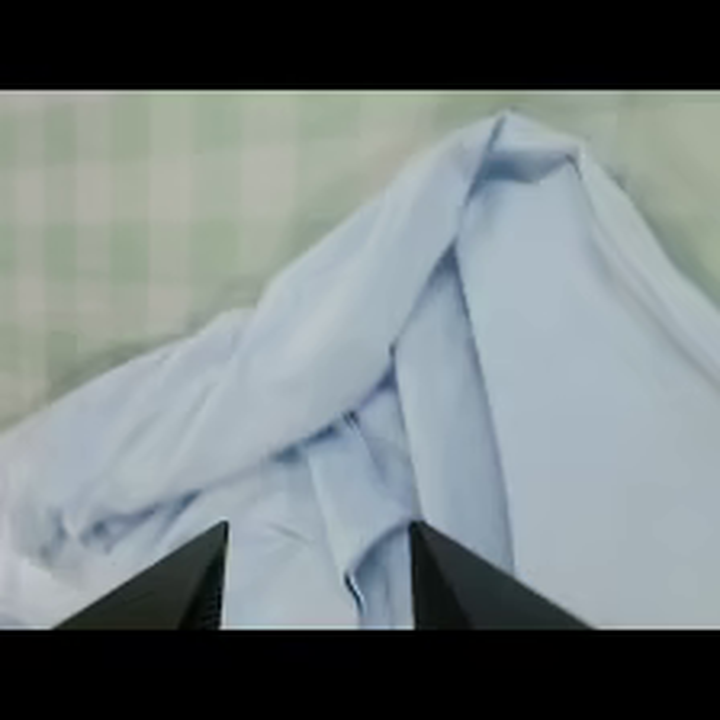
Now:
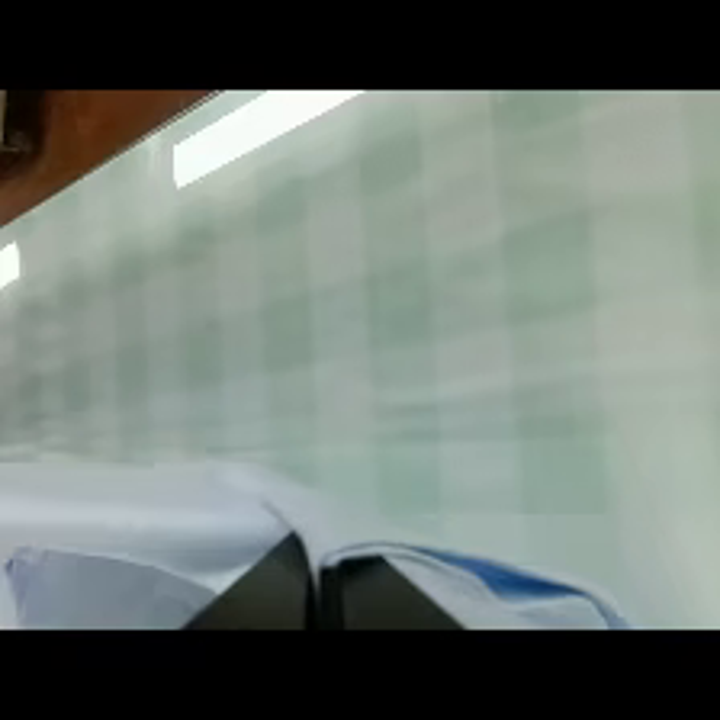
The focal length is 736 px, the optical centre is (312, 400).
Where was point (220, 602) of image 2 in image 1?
on the gripper
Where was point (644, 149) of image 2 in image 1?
out of view
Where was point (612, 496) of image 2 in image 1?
out of view
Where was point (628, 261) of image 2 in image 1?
out of view
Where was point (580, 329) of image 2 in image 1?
out of view
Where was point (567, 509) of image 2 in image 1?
out of view
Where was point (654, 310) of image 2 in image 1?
out of view
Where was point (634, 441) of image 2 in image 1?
out of view
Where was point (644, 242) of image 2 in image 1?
out of view
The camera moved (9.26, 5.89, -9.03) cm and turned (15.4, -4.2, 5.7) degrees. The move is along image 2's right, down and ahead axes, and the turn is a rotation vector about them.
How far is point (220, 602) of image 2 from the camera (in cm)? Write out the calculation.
In image 1: it moves with the camera, so can't triangulate
Depth by eye: about 14.2 cm
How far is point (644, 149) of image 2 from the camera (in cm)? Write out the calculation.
In image 1: out of view, so can't triangulate
Depth by eye: about 30.3 cm
